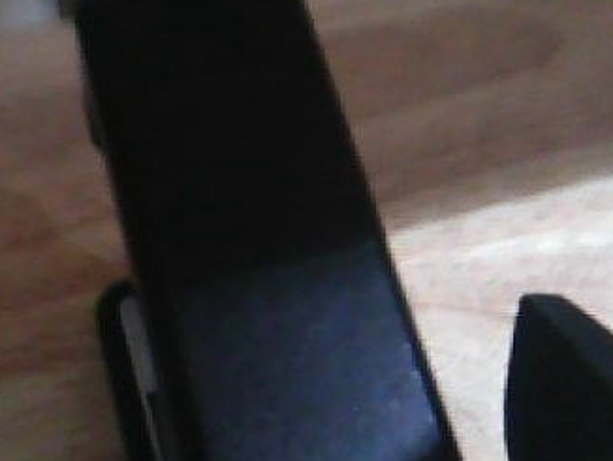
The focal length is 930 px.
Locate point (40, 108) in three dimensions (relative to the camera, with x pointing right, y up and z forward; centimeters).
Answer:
(-7.2, 3.3, 24.7)

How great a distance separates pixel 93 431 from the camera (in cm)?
19.4

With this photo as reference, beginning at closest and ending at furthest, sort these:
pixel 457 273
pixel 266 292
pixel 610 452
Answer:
pixel 610 452
pixel 266 292
pixel 457 273

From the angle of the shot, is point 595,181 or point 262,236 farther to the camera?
point 595,181

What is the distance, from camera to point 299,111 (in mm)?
147

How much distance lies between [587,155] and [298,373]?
5.81 inches

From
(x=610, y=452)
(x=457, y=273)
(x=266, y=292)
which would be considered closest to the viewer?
(x=610, y=452)

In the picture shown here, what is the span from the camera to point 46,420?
0.19 m

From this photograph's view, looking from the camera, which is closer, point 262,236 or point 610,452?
point 610,452

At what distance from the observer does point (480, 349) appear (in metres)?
0.21

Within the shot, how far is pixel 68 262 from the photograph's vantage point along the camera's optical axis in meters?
0.22

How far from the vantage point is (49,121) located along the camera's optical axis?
243 mm

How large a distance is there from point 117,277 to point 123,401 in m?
0.03

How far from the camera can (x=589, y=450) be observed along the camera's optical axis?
10.2 cm

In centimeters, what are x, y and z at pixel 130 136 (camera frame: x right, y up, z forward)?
(-2.7, 1.4, 14.1)

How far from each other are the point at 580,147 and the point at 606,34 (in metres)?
0.05

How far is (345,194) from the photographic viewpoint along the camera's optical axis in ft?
0.46

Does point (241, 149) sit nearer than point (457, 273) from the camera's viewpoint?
Yes

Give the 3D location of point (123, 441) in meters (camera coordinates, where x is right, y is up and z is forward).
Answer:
(-0.037, -0.042, 0.193)

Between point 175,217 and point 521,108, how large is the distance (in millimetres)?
150

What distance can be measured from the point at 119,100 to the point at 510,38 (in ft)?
0.55

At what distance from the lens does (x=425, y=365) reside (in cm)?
13.3

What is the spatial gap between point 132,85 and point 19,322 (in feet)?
0.27
